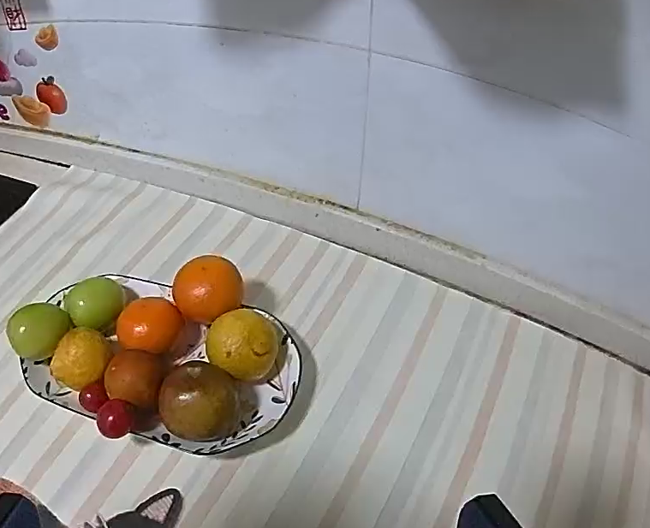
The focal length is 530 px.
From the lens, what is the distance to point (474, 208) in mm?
510

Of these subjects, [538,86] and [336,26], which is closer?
[538,86]

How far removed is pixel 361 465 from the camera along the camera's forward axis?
420 millimetres

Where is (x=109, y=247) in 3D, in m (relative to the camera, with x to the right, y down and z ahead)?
(-0.252, -0.024, 0.590)

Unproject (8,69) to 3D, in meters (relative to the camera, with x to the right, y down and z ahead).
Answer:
(-0.440, -0.304, 0.639)

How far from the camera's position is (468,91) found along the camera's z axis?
431 mm

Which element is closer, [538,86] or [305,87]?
[538,86]

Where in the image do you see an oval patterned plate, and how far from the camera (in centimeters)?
(289, 398), 43.0 centimeters

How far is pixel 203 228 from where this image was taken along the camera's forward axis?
617 mm

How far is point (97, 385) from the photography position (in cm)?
41.4

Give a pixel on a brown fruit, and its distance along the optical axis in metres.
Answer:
(199, 400), 0.386 metres

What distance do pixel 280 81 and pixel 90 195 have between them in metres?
0.323

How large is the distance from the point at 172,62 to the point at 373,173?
24.6cm

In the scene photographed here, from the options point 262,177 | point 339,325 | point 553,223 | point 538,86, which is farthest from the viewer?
point 262,177

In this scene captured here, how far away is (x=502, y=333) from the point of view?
52.9 centimetres

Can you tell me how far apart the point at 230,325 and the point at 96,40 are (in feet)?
1.282

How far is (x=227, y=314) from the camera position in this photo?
0.446m

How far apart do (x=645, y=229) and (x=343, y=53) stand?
0.315 metres

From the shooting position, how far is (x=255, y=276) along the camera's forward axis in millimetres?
566
